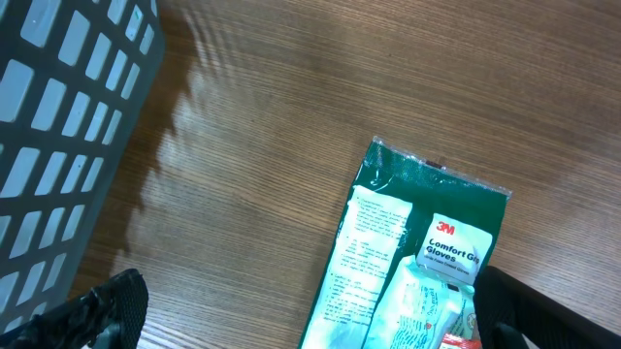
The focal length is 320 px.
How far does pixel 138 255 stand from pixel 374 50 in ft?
0.93

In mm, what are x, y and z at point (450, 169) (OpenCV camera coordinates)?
(128, -6, 290)

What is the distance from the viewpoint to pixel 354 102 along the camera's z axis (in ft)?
0.95

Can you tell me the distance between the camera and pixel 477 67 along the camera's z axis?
297 mm

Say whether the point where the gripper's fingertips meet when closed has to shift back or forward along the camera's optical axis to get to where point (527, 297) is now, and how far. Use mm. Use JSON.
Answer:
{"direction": "back", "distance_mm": 21}

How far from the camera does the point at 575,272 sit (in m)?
0.29

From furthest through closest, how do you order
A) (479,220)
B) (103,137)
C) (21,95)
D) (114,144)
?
(479,220)
(114,144)
(103,137)
(21,95)

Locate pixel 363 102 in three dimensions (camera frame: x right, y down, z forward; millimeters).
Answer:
(48, -67, 291)

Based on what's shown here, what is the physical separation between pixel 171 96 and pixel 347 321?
0.25 metres

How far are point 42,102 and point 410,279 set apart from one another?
0.25 meters

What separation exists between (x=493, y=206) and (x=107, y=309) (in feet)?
0.98

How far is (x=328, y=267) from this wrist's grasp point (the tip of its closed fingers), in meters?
0.18

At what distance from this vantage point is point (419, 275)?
9.50 inches

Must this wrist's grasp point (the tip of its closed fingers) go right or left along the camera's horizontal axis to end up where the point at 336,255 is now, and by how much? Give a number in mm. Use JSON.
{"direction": "right", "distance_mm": 22}

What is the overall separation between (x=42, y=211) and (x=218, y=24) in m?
0.21

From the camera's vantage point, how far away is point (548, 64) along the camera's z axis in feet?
0.98

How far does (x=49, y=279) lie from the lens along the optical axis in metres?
0.22

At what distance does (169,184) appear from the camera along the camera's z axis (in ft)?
0.92

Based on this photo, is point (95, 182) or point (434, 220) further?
point (434, 220)

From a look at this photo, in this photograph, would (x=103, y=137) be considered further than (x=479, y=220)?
No

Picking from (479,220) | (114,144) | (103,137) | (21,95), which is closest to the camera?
(21,95)

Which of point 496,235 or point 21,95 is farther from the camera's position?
point 496,235

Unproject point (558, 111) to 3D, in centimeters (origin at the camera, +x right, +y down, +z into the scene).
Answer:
(23.6, -6.0, 29.7)

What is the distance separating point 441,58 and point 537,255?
203 millimetres

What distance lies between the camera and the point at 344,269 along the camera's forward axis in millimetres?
265

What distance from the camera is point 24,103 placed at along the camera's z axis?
0.14 meters

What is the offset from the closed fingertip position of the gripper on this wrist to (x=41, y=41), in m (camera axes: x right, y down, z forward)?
(-0.122, -0.095, 0.047)
